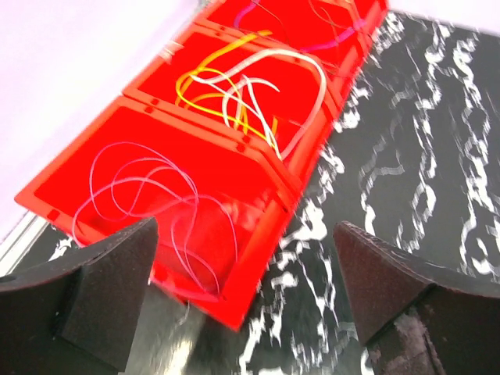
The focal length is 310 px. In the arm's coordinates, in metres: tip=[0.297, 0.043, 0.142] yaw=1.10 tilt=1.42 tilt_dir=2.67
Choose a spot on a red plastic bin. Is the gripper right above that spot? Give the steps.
Red plastic bin: pixel (228, 171)
Going straight down, the gripper lands at: (244, 281)
Error right in the picture ~ -0.016 m
Error up in the picture ~ 0.094 m
Picture right, in the arm's axes = (cos(yaw), sin(yaw)) = (cos(1.10), sin(1.10)) = (0.454, 0.891)
Picture up, in the arm's axes = (-sin(yaw), cos(yaw)) = (-0.891, 0.454)
Move = error right * picture right + error up * picture up = -0.016 * (0.454, 0.891) + 0.094 * (-0.891, 0.454) = (-0.091, 0.028) m
New position = tip + move = (0.297, 0.043) + (-0.091, 0.028) = (0.206, 0.071) m
Length of the move = sqrt((-0.091)**2 + 0.028**2) = 0.095 m
Lined up (within 0.02 m)? 0.095 >= 0.02, so no
